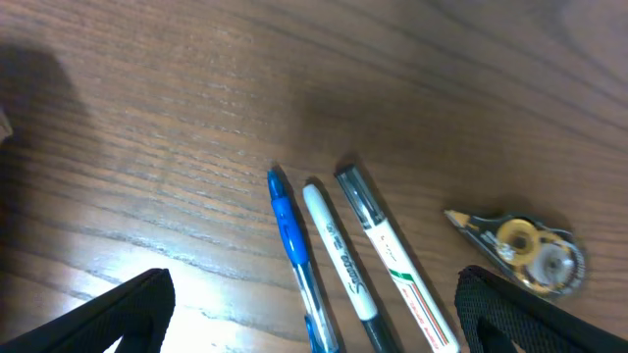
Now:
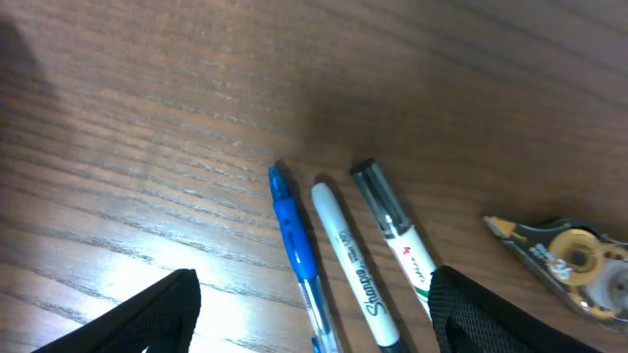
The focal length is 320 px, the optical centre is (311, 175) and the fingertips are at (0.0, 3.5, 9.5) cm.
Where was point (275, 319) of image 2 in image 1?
[273, 301]
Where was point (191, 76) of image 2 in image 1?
[202, 97]
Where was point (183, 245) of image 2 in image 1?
[195, 239]
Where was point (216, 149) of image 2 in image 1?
[223, 157]
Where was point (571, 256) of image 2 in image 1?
[514, 241]
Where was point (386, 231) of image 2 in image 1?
[364, 223]
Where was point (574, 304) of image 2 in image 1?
[519, 281]
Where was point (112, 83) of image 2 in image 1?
[135, 103]
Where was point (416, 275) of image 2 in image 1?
[390, 258]
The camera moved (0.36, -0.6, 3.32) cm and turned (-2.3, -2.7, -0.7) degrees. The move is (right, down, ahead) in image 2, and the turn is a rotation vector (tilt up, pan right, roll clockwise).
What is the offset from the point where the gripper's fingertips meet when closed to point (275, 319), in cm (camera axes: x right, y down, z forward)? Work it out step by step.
Same point in image 1: (273, 301)
Lens distortion: small
With the camera's turn undone = (273, 301) rotated by (2.3, 2.7, 0.7) degrees = (287, 285)
Disparity in y = 285 - 319 = -34 px
Pixels from centre = 285 - 175 = 110 px
Depth = (focal length × move down - pixels from centre × move ahead) / disparity = (320 × (-0.6) - 110 × 3.32) / (-34) = (-192 - 365.2) / (-34) = -557.2 / (-34) = 16.4 cm
Right of the camera = (x - centre x) × depth / focal length = (275 - 311) × 16.4 / 320 = -1.8 cm
Down from the camera = (y - centre y) × depth / focal length = (319 - 175) × 16.4 / 320 = 7.4 cm
Offset = (right, down, depth) - fingertips = (-1.8, 7.4, 16.4) - (0.0, 3.5, 9.5) = (-1.8, 3.9, 6.9) cm
Between the fingers? no
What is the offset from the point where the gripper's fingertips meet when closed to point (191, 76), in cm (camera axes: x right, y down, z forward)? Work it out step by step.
Same point in image 1: (202, 97)
Lens distortion: small
With the camera's turn undone = (202, 97) rotated by (2.3, 2.7, 0.7) degrees = (219, 83)
Disparity in x = 219 - 191 = 28 px
Pixels from centre = 219 - 311 = -92 px
Depth = (focal length × move right - pixels from centre × move ahead) / disparity = (320 × 0.36 - (-92) × 3.32) / 28 = (115.2 - (-305.44)) / 28 = 420.64 / 28 = 15.0 cm
Right of the camera = (x - centre x) × depth / focal length = (191 - 311) × 15.0 / 320 = -5.6 cm
Down from the camera = (y - centre y) × depth / focal length = (76 - 175) × 15.0 / 320 = -4.6 cm
Offset = (right, down, depth) - fingertips = (-5.6, -4.6, 15.0) - (0.0, 3.5, 9.5) = (-5.6, -8.1, 5.5) cm
Between the fingers? no
